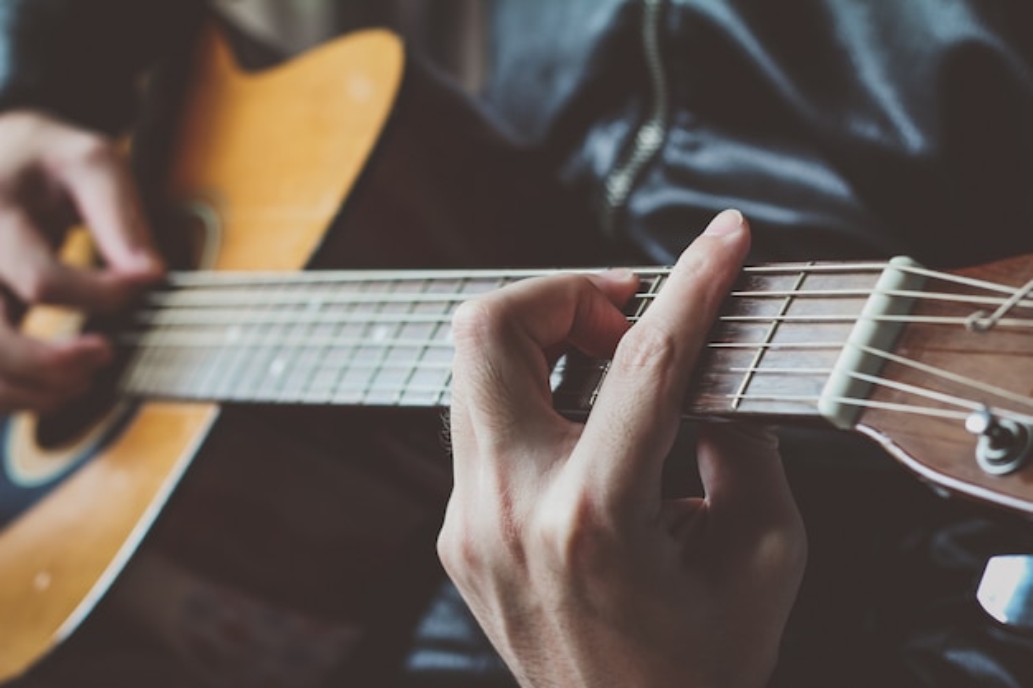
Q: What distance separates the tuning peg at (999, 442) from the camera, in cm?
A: about 33.7 centimeters
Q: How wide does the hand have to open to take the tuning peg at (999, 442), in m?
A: about 0.013 meters
